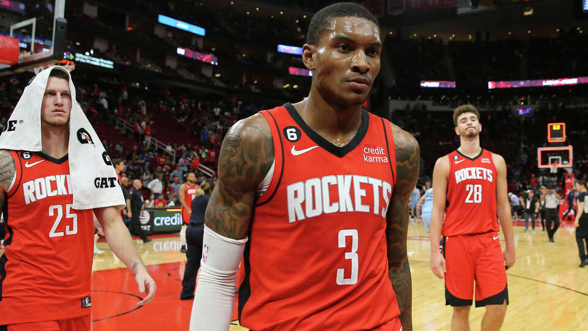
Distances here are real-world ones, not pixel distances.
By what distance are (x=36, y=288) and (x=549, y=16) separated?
3847 cm

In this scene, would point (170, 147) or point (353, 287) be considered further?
point (170, 147)

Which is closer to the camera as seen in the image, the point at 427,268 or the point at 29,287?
the point at 29,287

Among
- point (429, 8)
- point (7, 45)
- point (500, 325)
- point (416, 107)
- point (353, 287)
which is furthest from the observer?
point (416, 107)

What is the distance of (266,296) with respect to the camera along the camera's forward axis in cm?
160

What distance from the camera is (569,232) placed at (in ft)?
55.5

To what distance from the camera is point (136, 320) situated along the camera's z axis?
532 centimetres

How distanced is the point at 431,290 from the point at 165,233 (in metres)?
9.84

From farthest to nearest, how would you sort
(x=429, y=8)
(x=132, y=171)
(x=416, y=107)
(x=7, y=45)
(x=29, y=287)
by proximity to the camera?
1. (x=416, y=107)
2. (x=429, y=8)
3. (x=132, y=171)
4. (x=7, y=45)
5. (x=29, y=287)

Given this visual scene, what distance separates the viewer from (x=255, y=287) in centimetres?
165

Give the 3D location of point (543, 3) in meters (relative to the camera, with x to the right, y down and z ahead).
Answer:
(16.77, -10.85, 30.88)

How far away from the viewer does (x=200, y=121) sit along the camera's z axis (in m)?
27.9

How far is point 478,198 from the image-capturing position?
4.21 metres

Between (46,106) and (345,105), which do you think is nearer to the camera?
(345,105)

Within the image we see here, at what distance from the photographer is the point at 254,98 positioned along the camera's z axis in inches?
1400

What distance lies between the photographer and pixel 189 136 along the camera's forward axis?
26016 millimetres

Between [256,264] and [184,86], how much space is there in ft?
102

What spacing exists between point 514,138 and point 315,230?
36.3m

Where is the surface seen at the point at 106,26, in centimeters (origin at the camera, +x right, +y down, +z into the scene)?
(-1074, -800, 2636)

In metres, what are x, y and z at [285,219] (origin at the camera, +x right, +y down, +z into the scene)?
(-0.03, 0.19, 1.60)

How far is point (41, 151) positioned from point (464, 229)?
3456mm

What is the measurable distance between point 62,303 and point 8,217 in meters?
0.55

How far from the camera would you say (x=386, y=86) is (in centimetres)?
3684
